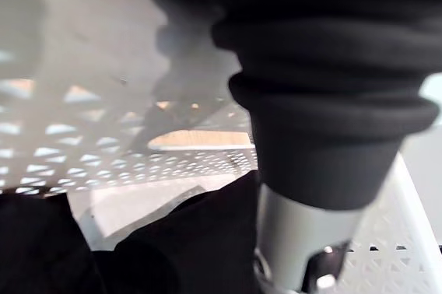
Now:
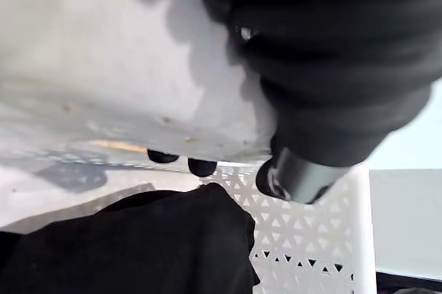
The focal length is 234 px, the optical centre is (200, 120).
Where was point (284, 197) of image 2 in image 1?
on the gripper
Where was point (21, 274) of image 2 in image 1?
on the gripper
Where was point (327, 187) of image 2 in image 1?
on the gripper
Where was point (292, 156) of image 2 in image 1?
on the gripper
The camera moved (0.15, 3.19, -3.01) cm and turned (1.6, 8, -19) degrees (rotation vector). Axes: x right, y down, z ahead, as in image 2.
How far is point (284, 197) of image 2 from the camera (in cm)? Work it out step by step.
Match in image 1: it moves with the camera, so can't triangulate
Estimated depth ≈ 9.1 cm
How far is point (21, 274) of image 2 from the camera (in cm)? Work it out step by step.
Match in image 1: it moves with the camera, so can't triangulate
Estimated depth ≈ 9.0 cm
